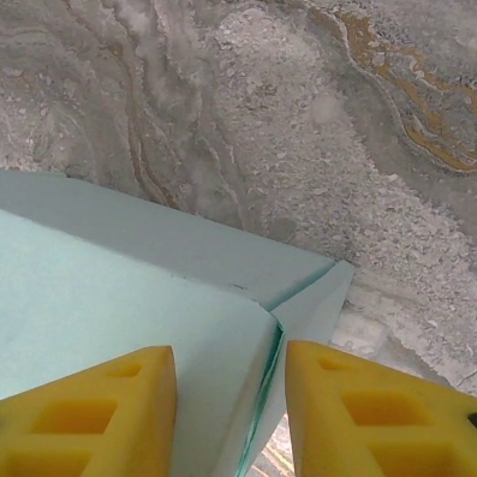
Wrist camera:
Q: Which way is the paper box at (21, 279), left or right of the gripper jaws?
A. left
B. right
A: A. left
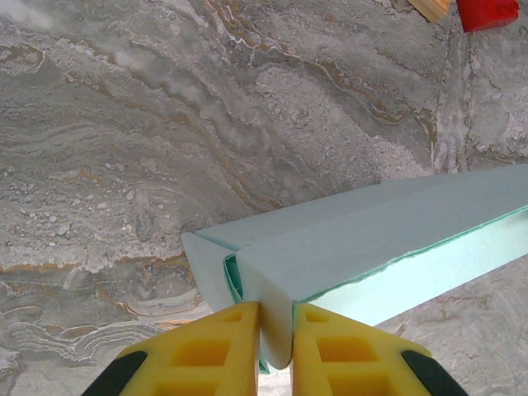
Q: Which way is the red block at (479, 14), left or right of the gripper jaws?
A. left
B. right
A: B. right
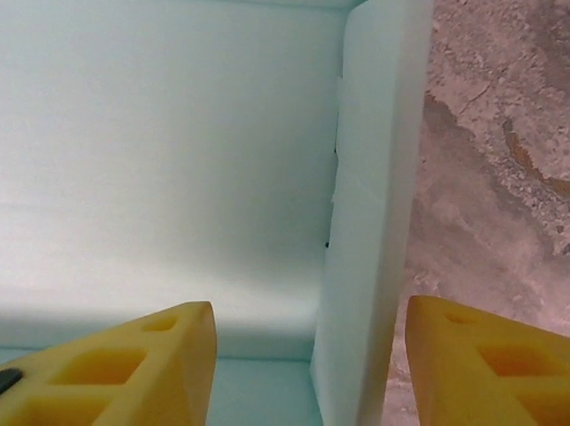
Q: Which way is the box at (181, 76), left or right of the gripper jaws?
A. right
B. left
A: B. left
